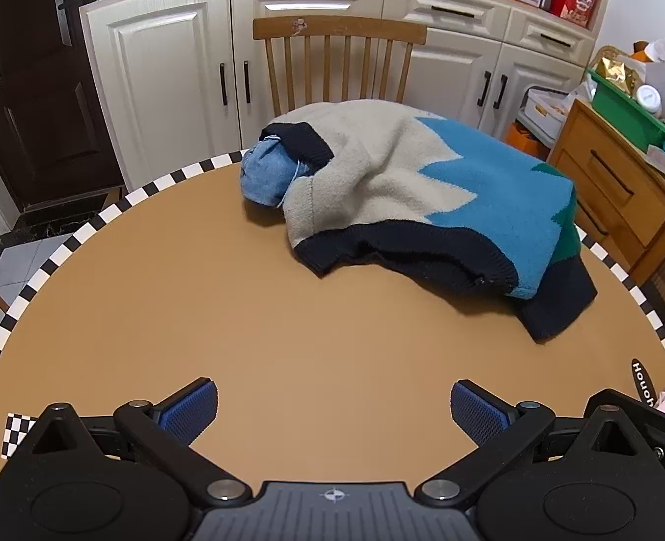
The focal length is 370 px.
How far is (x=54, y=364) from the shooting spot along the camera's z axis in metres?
0.288

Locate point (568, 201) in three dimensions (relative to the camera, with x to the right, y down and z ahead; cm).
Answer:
(27.5, -8.4, 35.9)

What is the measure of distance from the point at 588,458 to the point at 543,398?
0.298 meters

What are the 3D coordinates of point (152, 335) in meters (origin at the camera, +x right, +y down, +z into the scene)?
(-0.176, 0.061, 0.322)

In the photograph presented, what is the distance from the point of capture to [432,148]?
0.440 m

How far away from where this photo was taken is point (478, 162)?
432mm

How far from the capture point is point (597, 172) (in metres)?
0.747

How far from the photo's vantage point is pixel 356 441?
0.273 metres

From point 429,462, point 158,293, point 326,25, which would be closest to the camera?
point 429,462

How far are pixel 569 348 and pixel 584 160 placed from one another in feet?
2.377

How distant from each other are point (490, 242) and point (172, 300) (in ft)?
1.095

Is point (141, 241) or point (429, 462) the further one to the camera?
point (141, 241)

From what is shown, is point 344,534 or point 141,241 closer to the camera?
point 344,534

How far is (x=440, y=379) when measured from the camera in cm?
31.3

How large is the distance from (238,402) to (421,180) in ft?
1.046

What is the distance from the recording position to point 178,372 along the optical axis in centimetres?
30.1

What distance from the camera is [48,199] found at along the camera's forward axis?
156.6 cm

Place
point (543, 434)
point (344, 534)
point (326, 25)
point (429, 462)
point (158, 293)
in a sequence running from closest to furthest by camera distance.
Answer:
point (344, 534)
point (543, 434)
point (429, 462)
point (158, 293)
point (326, 25)

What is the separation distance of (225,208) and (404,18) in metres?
0.879

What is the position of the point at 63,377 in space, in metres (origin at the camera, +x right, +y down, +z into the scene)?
(-0.269, 0.101, 0.281)

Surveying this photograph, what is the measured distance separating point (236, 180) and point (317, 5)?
0.719 meters

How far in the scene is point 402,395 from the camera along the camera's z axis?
0.302m

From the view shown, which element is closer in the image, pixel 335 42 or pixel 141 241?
pixel 141 241
